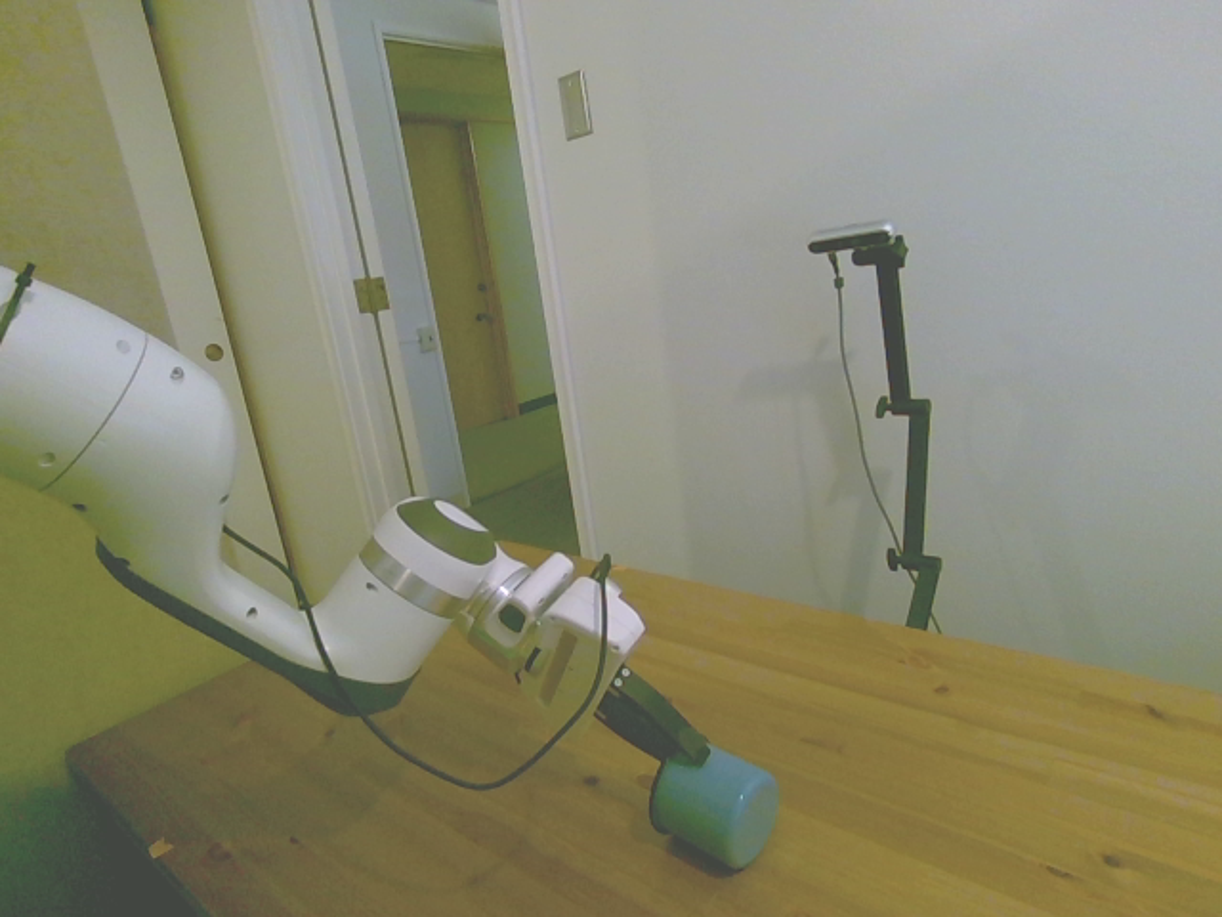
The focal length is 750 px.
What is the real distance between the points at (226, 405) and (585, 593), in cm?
29.6
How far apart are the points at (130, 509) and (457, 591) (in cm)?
23.3
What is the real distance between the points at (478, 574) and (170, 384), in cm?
26.1
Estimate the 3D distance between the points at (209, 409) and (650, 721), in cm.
41.0
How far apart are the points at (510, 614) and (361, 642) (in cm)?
11.9
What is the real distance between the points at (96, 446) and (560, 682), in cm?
40.7
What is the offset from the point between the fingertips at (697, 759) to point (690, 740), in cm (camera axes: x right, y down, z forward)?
-0.8, -2.2, -1.4
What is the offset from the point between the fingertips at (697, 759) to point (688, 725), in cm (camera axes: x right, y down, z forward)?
-0.9, -3.2, -0.8
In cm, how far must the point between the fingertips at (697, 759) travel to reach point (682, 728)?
3.5
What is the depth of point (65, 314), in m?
0.403
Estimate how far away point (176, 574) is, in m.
0.473
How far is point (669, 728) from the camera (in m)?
0.623
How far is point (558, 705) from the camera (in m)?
0.695
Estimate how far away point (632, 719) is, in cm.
66.3
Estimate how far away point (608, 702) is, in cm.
66.8
